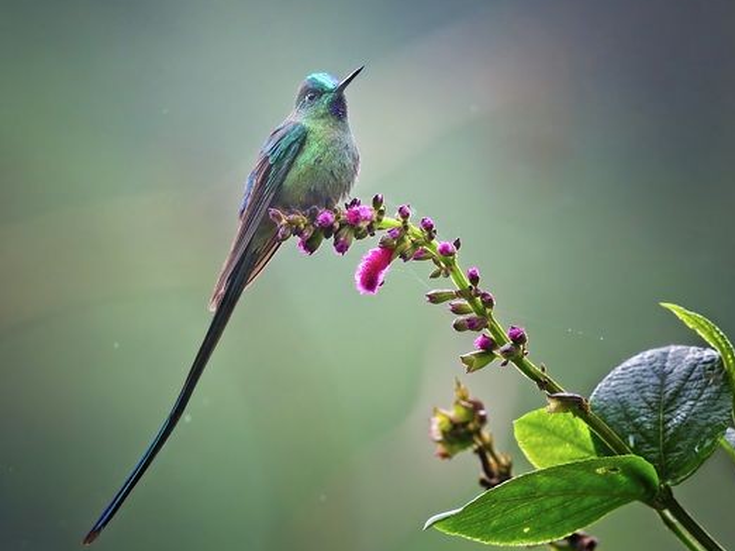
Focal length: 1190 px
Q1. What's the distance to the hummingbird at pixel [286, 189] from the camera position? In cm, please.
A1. 38.3 centimeters

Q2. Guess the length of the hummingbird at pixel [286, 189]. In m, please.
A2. 0.180 meters

